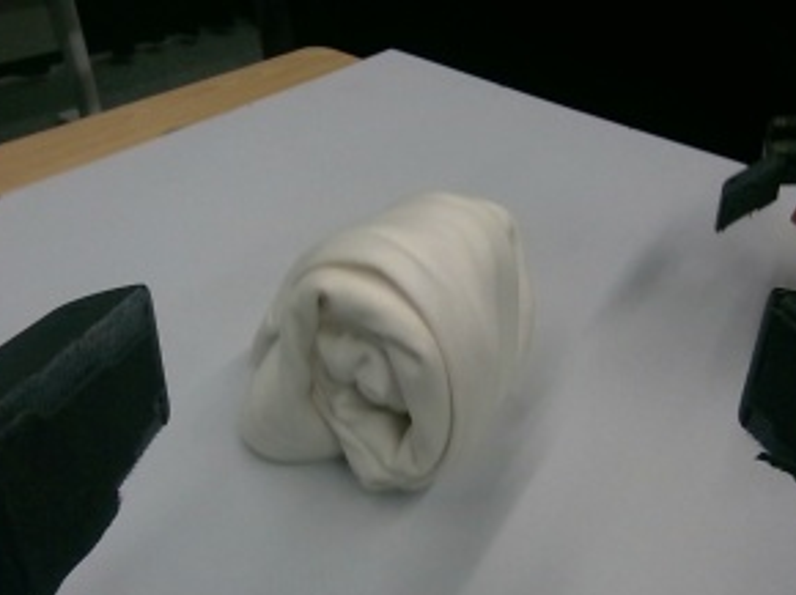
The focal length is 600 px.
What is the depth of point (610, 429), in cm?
27.1
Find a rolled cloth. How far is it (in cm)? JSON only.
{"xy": [399, 341], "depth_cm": 17.6}
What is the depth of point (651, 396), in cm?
28.8
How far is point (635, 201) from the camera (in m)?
0.428
